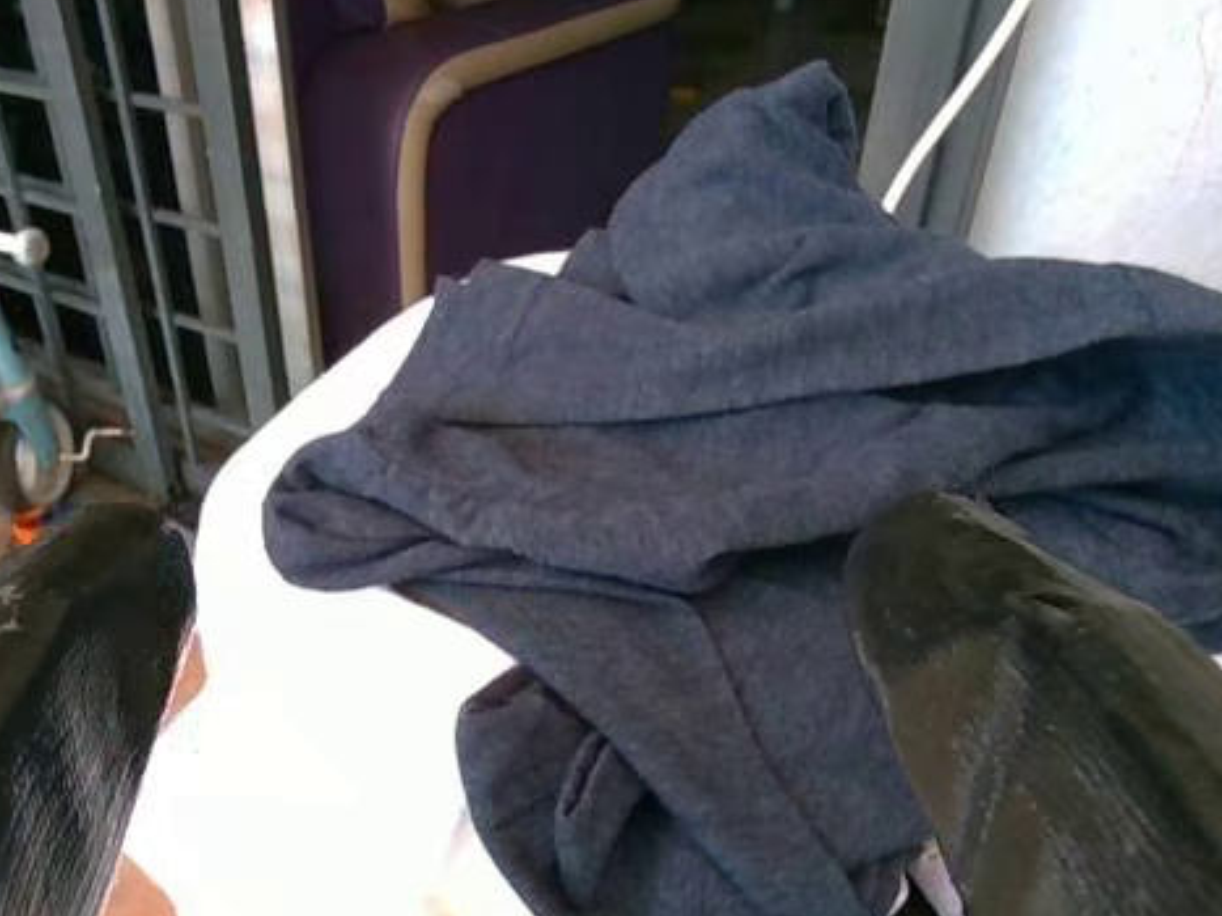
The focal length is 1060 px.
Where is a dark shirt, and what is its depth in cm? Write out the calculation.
Pixel: (817, 506)
Edges: (482, 837), (1048, 260)
Apparent size = sqrt((1048 - 482)**2 + (837 - 260)**2) = 808 px
True size ~ 15.8 cm
Distance from the camera = focal length * true size / apparent size = 1060 * 15.8 / 808 = 20.7 cm
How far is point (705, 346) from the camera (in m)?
0.23
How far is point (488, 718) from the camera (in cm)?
18.8
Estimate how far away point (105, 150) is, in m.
1.10
